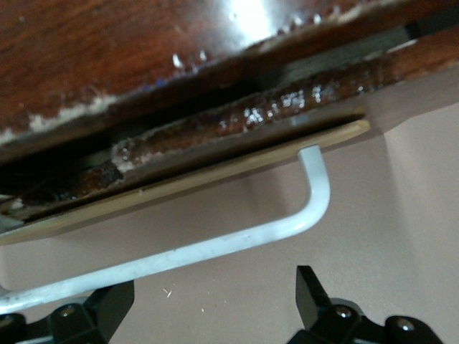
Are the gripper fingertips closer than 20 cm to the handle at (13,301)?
yes
